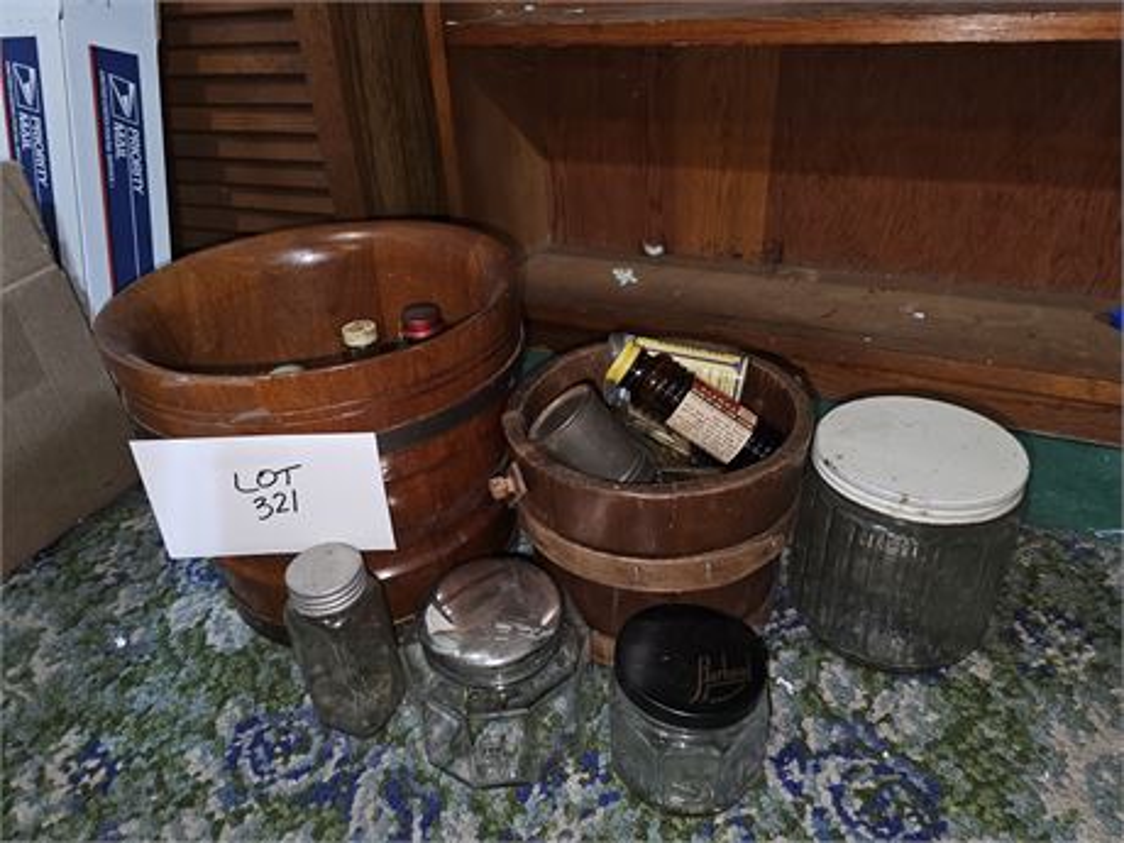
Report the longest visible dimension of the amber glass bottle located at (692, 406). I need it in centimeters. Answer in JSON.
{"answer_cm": 11.1}
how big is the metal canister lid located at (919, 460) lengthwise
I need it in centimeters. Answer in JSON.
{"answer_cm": 12.6}
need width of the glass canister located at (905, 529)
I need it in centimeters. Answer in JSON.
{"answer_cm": 12.8}
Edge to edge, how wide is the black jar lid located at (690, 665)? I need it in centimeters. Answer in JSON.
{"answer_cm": 8.2}
